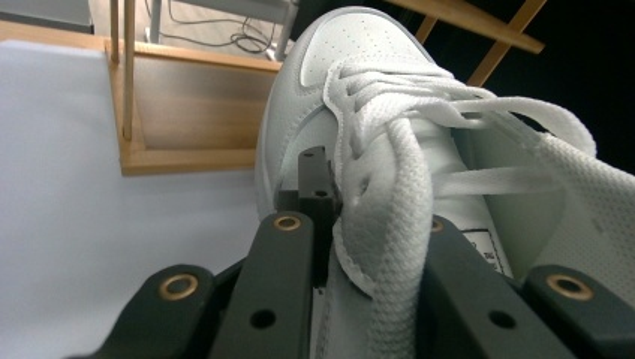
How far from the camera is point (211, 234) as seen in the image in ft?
0.842

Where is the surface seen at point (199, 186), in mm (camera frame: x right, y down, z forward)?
(-104, 6, 287)

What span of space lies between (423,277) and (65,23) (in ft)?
6.482

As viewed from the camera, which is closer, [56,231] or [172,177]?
[56,231]

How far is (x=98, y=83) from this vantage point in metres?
0.338

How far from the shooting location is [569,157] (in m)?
0.089

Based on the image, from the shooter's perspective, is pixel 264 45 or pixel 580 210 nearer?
pixel 580 210

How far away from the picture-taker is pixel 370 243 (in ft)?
0.261

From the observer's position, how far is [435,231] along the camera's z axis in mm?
76

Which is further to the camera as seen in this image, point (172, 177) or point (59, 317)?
point (172, 177)

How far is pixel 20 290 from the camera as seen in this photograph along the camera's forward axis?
0.599 ft

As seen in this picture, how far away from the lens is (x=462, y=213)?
0.394 feet

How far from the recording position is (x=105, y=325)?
18.6 centimetres

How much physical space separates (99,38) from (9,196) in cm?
28.2

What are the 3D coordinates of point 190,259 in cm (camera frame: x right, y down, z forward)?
(-9.1, 5.8, 23.4)

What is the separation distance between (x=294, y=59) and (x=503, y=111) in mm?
110

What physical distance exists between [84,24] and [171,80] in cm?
158.6

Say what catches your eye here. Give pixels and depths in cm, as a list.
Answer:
- laced tongue [442, 157]: 13.2 cm
